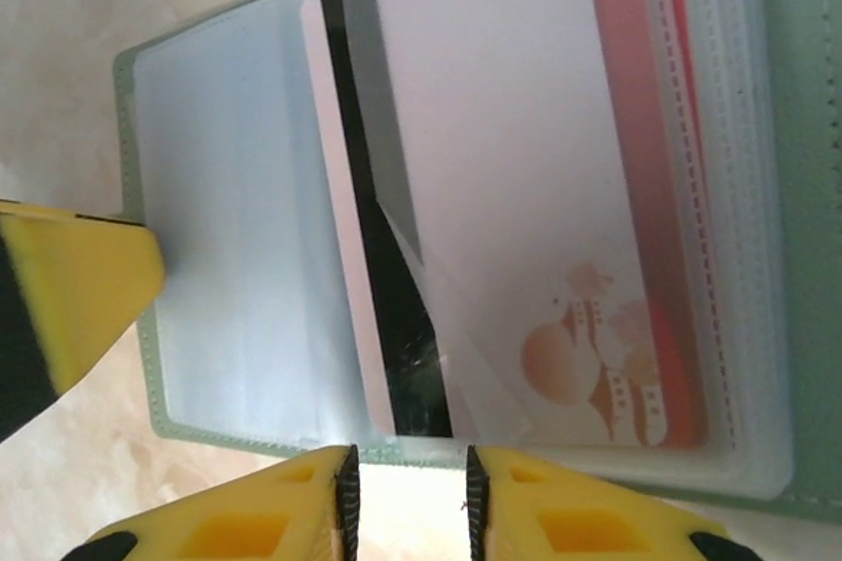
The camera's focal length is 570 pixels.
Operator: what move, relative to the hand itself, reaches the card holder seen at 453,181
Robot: 0.3 inches right, then 1.6 inches up, then 1.1 inches forward
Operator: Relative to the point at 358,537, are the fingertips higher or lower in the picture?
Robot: higher
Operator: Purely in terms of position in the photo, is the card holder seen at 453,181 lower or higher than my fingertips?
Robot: higher
